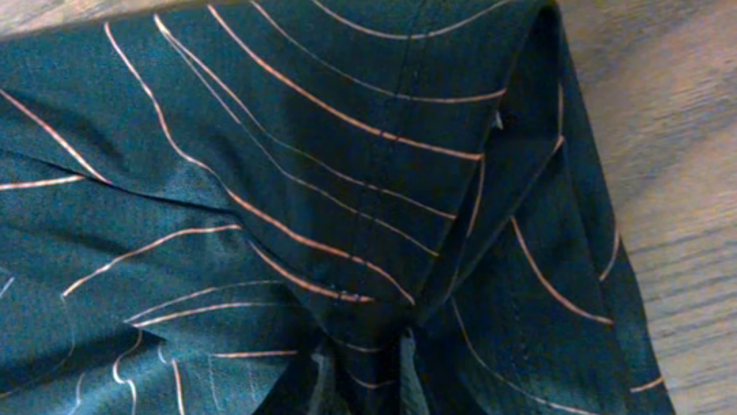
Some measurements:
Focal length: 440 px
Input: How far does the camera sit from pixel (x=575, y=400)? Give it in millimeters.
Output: 86 millimeters
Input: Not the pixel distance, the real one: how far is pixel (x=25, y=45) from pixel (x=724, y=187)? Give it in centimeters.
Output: 15.1 centimeters
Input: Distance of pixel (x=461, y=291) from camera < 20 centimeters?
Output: yes
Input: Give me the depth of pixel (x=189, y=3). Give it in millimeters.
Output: 95 millimeters
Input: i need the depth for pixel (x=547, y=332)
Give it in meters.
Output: 0.086 meters
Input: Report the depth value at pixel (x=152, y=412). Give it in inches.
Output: 4.0 inches
